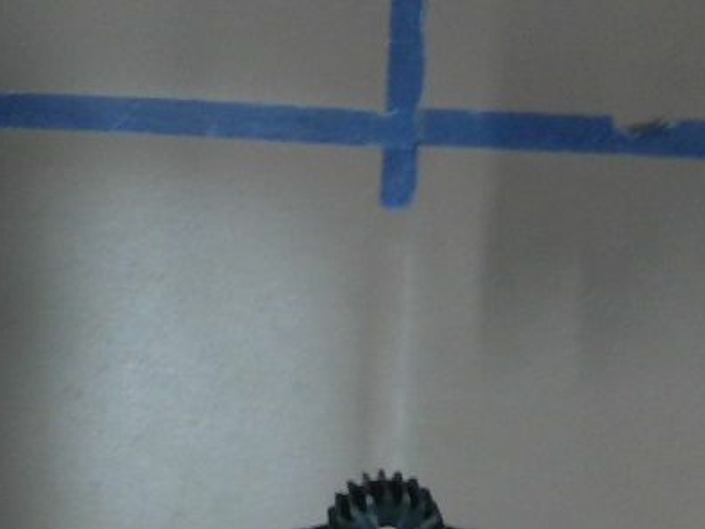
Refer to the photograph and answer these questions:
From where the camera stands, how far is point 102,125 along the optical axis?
232 mm

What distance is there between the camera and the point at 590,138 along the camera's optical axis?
0.722 feet

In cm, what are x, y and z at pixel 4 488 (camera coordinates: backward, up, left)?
(-25.4, -7.0, 10.9)

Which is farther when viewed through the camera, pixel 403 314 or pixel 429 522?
pixel 403 314

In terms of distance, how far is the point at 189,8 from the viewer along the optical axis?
0.737ft

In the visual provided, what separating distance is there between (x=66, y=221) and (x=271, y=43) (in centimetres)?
7.8

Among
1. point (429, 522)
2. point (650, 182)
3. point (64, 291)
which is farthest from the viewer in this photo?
point (64, 291)

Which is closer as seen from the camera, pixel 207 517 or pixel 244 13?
pixel 244 13

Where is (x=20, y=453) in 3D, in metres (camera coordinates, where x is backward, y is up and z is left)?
(-0.251, -0.058, 0.103)

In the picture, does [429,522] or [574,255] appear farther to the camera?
[574,255]

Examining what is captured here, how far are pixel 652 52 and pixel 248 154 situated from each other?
0.357 feet

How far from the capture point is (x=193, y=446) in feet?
0.804

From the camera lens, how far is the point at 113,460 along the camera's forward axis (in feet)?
0.815

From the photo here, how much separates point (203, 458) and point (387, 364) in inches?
2.47

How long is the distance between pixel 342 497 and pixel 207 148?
0.356ft

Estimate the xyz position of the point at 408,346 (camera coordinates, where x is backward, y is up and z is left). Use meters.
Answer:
(-0.234, -0.023, -0.016)

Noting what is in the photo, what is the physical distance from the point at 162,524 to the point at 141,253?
0.275ft

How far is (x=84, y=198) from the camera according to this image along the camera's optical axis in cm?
23.6

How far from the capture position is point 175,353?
0.790 ft

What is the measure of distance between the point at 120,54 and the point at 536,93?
113 millimetres

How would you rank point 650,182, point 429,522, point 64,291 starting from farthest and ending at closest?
point 64,291, point 650,182, point 429,522

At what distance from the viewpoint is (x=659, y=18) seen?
214mm

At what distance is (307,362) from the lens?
0.779ft
